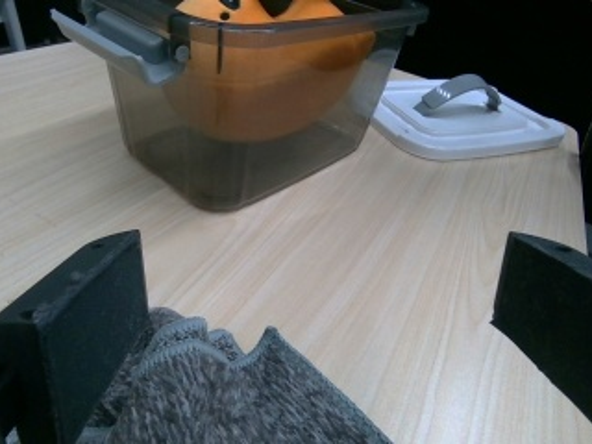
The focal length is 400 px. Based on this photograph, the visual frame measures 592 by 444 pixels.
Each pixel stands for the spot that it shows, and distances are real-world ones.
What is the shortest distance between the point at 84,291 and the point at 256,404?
0.358 feet

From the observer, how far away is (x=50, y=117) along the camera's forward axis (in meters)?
0.348

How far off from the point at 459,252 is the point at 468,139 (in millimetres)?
174

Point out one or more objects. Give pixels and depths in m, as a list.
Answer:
- cloth (226, 396): 0.151 m

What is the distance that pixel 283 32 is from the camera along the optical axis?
0.210 meters

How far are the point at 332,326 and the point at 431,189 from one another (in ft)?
0.608

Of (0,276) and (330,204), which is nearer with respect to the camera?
(0,276)

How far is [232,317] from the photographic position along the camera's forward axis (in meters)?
0.218

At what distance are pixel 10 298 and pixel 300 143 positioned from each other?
0.673 feet

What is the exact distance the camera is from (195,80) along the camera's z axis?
224mm

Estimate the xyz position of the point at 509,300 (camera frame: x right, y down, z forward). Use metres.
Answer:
(0.045, 0.017, 0.085)

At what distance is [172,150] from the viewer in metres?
0.273

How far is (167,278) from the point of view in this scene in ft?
0.760

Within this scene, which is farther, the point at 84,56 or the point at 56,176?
the point at 84,56

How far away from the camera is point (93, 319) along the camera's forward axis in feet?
0.233

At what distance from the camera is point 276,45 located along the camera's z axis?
21.3 cm

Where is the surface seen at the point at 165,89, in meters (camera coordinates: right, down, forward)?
(-0.081, -0.082, 0.247)

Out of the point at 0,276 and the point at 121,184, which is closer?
the point at 0,276
